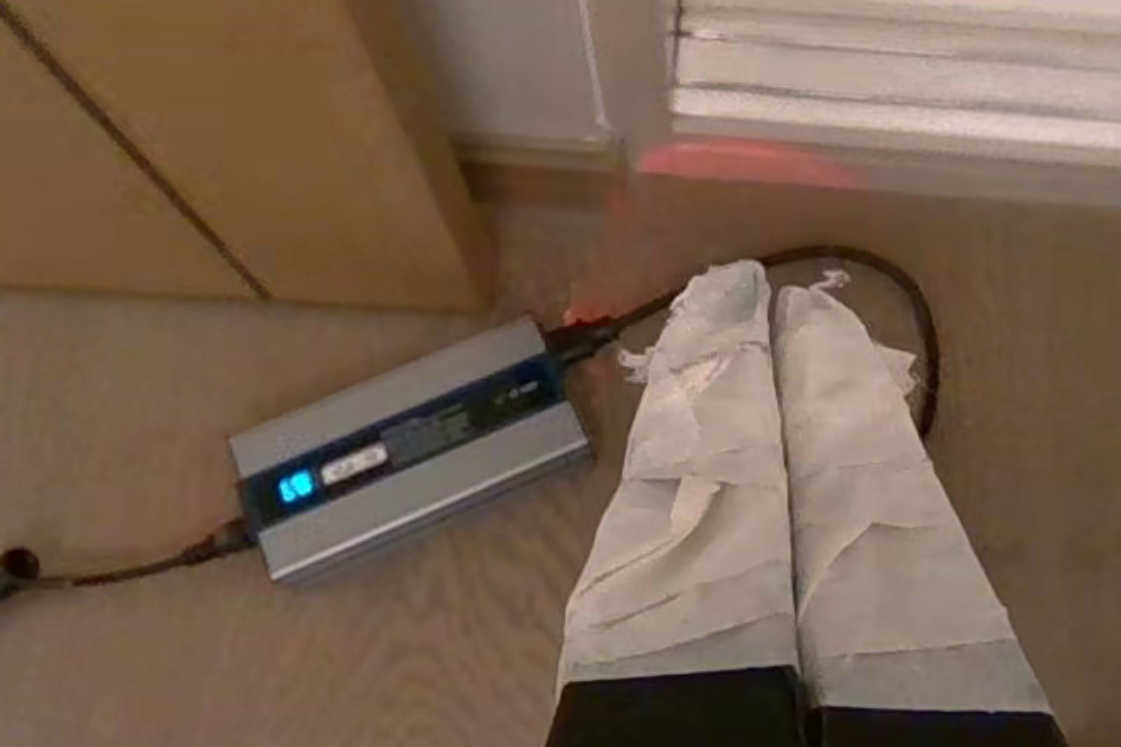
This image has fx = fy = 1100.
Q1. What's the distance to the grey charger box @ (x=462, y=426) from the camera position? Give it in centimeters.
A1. 69 centimeters

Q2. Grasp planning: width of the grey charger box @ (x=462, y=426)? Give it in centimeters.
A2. 10 centimeters

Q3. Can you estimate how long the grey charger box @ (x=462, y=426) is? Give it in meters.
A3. 0.21 meters

